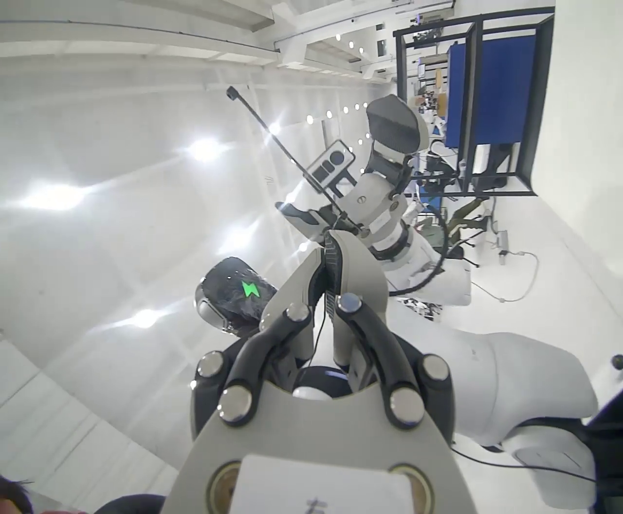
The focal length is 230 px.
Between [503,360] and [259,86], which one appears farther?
[259,86]

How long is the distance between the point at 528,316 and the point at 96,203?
5774 millimetres

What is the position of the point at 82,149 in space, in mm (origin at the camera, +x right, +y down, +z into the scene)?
(-3765, -1506, 3223)

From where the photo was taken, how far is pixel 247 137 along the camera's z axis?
565.4 centimetres

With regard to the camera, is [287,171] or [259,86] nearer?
[259,86]

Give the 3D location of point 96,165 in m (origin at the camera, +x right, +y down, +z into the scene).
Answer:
(-3.677, -1.313, 3.409)

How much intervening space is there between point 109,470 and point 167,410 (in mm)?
1479

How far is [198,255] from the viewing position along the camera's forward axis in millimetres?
5017

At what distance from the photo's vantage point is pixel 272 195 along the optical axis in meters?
6.51

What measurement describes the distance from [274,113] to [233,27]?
1.96 m

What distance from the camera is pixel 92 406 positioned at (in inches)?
142.36

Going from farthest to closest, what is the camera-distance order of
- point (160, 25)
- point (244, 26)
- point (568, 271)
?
point (244, 26)
point (160, 25)
point (568, 271)

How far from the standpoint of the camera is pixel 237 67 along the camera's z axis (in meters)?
5.16

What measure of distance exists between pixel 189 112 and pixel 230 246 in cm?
297.5

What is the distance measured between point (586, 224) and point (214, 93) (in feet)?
20.42

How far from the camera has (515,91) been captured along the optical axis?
4.257ft

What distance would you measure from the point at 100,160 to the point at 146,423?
5.14 metres

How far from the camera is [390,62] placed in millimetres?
7271

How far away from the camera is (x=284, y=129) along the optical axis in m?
6.32

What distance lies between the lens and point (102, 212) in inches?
140.62

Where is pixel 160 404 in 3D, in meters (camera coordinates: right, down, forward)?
(-3.475, 3.348, 4.560)

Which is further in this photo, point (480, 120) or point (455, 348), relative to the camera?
point (480, 120)

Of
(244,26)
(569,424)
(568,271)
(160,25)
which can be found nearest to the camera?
(569,424)
